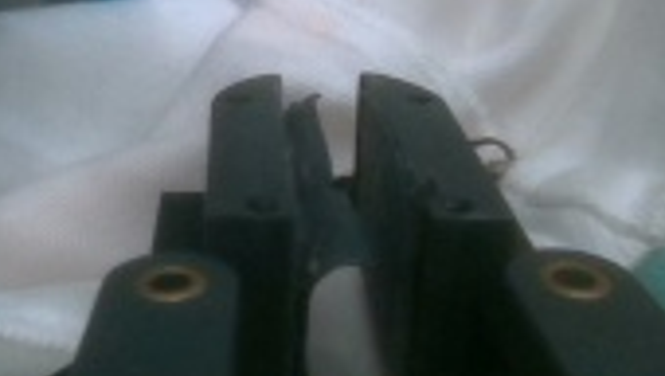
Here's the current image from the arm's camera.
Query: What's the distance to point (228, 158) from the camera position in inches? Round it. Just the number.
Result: 3
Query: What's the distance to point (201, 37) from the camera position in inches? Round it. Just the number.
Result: 6
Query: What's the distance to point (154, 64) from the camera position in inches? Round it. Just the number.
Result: 6
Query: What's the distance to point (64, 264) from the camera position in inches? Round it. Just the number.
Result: 5
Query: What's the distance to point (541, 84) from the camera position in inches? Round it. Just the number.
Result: 6
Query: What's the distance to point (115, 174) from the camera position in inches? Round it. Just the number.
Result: 5
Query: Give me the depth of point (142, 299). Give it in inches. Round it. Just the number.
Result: 3
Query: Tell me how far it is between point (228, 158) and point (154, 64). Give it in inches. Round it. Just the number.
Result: 3
